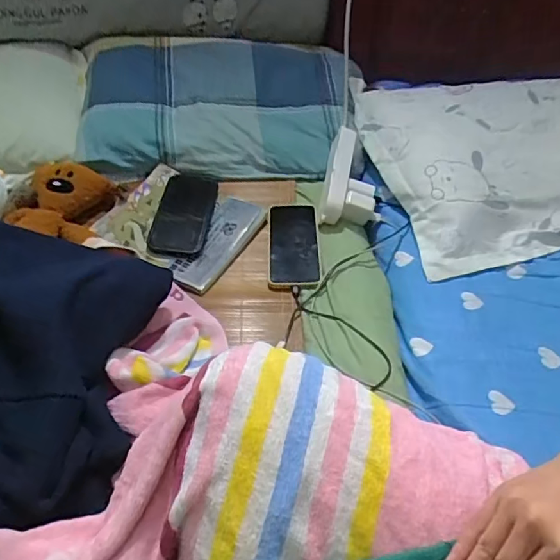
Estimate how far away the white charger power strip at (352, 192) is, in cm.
82.3
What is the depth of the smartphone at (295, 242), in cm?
79.1
